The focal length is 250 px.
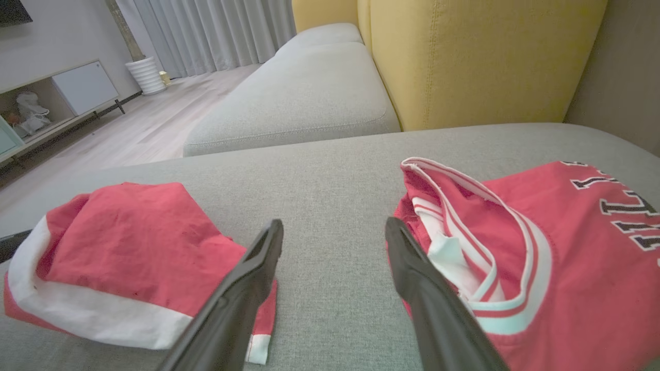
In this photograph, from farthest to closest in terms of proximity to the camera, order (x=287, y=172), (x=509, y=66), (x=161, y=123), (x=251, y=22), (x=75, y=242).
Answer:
(x=251, y=22)
(x=161, y=123)
(x=509, y=66)
(x=287, y=172)
(x=75, y=242)

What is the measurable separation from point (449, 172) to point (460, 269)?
0.091 metres

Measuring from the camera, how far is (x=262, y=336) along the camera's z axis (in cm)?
18.1

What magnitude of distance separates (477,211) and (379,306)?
11.2 cm

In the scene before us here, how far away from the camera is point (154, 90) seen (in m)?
2.960

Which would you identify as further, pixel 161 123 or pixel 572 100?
pixel 161 123

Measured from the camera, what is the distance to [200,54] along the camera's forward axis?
3.389m

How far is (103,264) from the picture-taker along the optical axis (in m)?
0.181

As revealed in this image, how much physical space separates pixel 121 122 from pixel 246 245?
9.000 feet

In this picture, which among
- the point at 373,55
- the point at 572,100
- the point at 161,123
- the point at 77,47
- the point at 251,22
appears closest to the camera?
the point at 572,100

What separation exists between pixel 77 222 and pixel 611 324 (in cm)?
36.8

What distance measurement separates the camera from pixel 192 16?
3124mm

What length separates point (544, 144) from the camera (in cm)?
33.4

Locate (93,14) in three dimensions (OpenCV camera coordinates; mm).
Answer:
(-2428, -1971, 2426)

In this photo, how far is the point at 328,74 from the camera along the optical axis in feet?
2.667

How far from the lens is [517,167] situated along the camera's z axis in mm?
293

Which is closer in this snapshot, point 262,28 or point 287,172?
point 287,172

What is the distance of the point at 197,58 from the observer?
11.251 ft

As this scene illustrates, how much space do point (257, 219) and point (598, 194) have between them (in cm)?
30.4

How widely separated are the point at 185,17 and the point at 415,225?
4.241 meters

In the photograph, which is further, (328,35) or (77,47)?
(77,47)

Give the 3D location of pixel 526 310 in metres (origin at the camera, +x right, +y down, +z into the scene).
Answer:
(0.107, 0.057, 0.135)

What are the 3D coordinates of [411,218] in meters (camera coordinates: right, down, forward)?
(0.073, 0.011, 0.231)
